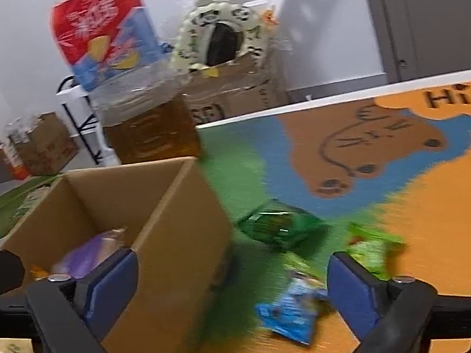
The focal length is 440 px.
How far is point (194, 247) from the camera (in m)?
0.292
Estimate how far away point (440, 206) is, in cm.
32.0
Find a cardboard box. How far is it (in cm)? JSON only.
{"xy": [177, 225], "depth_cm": 28.2}
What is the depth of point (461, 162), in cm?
35.1
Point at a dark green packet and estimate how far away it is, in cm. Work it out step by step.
Pixel: (280, 225)
Edges: (272, 245), (287, 204)
Size in the image = √((287 - 272)² + (245 - 204)²) = 44 px
True size ≈ 3.4 cm
Depth = focal length · true size / size in the image = 440 · 3.4 / 44 = 34.0 cm
